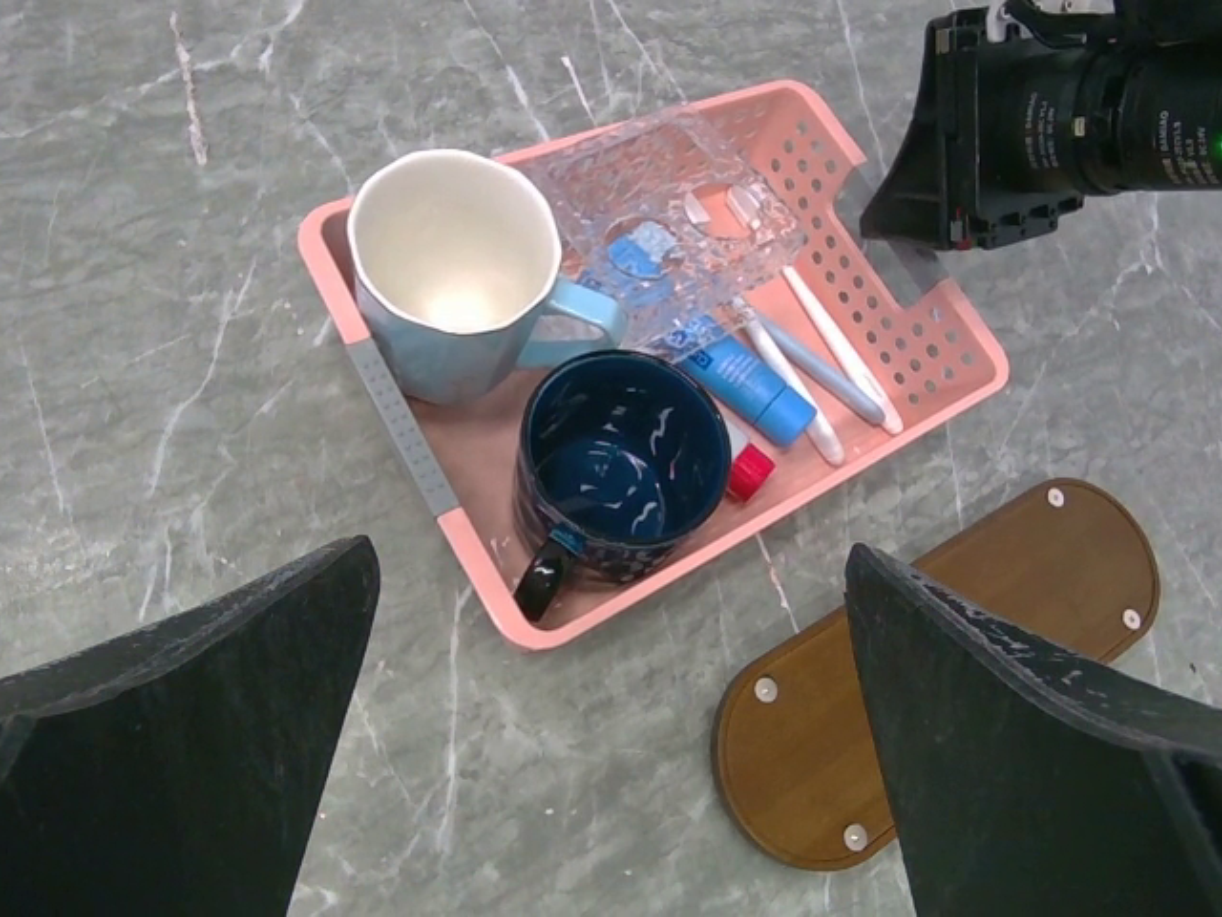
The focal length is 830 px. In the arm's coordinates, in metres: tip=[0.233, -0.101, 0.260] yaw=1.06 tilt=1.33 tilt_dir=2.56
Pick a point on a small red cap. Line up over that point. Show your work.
Small red cap: at (751, 470)
Where the gripper would land: (462, 723)
Offset right in the picture ≈ 0.129 m
Offset up in the picture ≈ 0.127 m
Picture right, in the arm's axes = (cos(yaw), sin(yaw)) = (cos(1.06), sin(1.06)) = (0.489, 0.872)
Picture up, in the arm's axes = (-sin(yaw), cos(yaw)) = (-0.872, 0.489)
Move = offset right × picture right + offset up × picture up = 0.129 × (0.489, 0.872) + 0.127 × (-0.872, 0.489) = (-0.048, 0.175) m
Target = tip + move = (0.233, -0.101) + (-0.048, 0.175) = (0.185, 0.074) m
Distance to move = √((-0.048)² + 0.175²) = 0.181 m
Lined up before moving (within 0.02 m)? 0.181 ≥ 0.02, so no
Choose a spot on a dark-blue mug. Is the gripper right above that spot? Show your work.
Dark-blue mug: at (621, 469)
Where the gripper would land: (462, 723)
Offset right in the picture ≈ 0.061 m
Offset up in the picture ≈ 0.120 m
Picture right, in the arm's axes = (cos(yaw), sin(yaw)) = (cos(1.06), sin(1.06)) = (0.489, 0.872)
Picture up, in the arm's axes = (-sin(yaw), cos(yaw)) = (-0.872, 0.489)
Move = offset right × picture right + offset up × picture up = 0.061 × (0.489, 0.872) + 0.120 × (-0.872, 0.489) = (-0.075, 0.112) m
Target = tip + move = (0.233, -0.101) + (-0.075, 0.112) = (0.158, 0.011) m
Distance to move = √((-0.075)² + 0.112²) = 0.135 m
Lined up (within 0.02 m)? 0.135 ≥ 0.02, so no
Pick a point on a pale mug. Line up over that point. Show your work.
Pale mug: at (445, 268)
Where the gripper would land: (462, 723)
Offset right in the picture ≈ -0.035 m
Offset up in the picture ≈ 0.166 m
Picture right, in the arm's axes = (cos(yaw), sin(yaw)) = (cos(1.06), sin(1.06)) = (0.489, 0.872)
Picture up, in the arm's axes = (-sin(yaw), cos(yaw)) = (-0.872, 0.489)
Move = offset right × picture right + offset up × picture up = -0.035 × (0.489, 0.872) + 0.166 × (-0.872, 0.489) = (-0.162, 0.051) m
Target = tip + move = (0.233, -0.101) + (-0.162, 0.051) = (0.071, -0.050) m
Distance to move = √((-0.162)² + 0.051²) = 0.170 m
Lined up before moving (within 0.02 m)? 0.170 ≥ 0.02, so no
